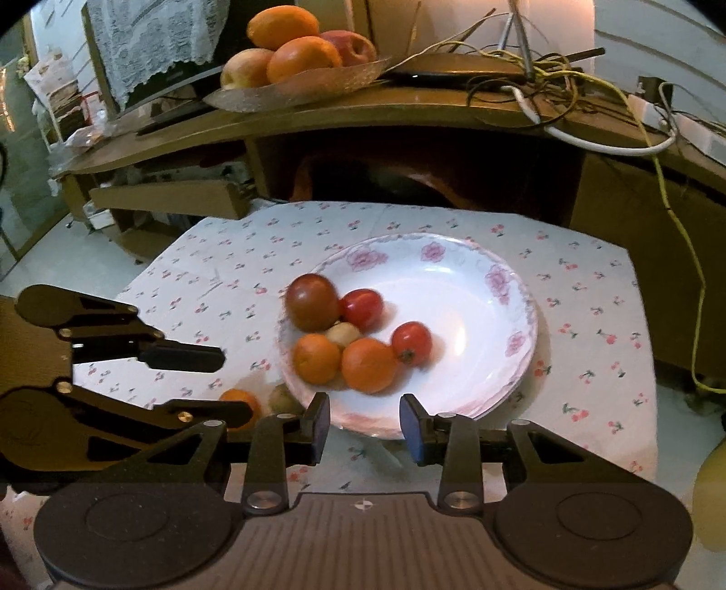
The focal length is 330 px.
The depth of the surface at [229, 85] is 12.7 inches.
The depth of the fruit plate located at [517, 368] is 7.3 inches.
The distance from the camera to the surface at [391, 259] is 11.5 inches.
